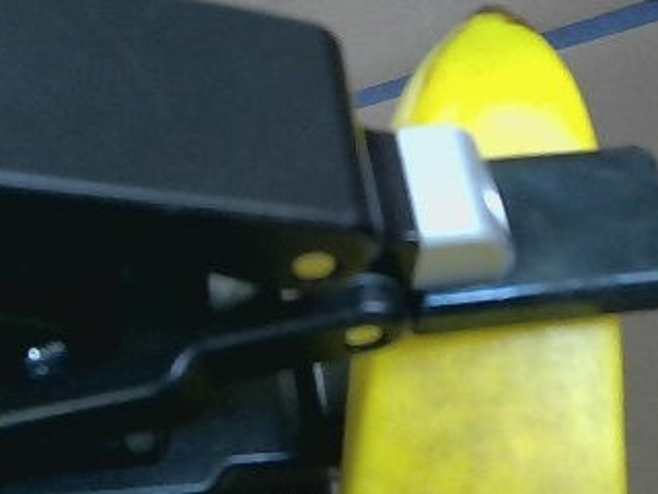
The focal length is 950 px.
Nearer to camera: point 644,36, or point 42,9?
point 42,9
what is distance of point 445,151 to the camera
103 millimetres
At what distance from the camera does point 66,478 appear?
127 millimetres
